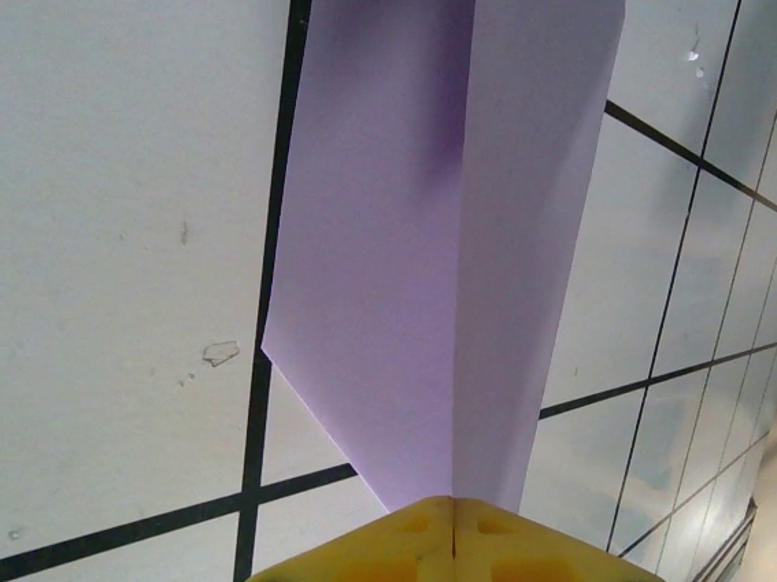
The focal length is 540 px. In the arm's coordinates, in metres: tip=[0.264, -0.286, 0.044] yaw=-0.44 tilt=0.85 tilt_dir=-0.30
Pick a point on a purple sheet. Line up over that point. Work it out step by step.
Purple sheet: at (391, 181)
Going straight down, the gripper lands at: (343, 461)
Gap right in the image ≈ 0.012 m
Gap up in the image ≈ 0.054 m
Image right, in the arm's axes = (cos(yaw), sin(yaw)) = (cos(-0.44), sin(-0.44)) = (0.905, -0.426)
Image up, in the arm's axes = (-sin(yaw), cos(yaw)) = (0.426, 0.905)
Move = gap right · image right + gap up · image up = 0.012 · (0.905, -0.426) + 0.054 · (0.426, 0.905) = (0.034, 0.044) m
Goal = tip + move = (0.264, -0.286) + (0.034, 0.044) = (0.298, -0.242) m
Length of the move = √(0.034² + 0.044²) = 0.056 m
Lined up already (within 0.02 m)? 0.056 ≥ 0.02, so no
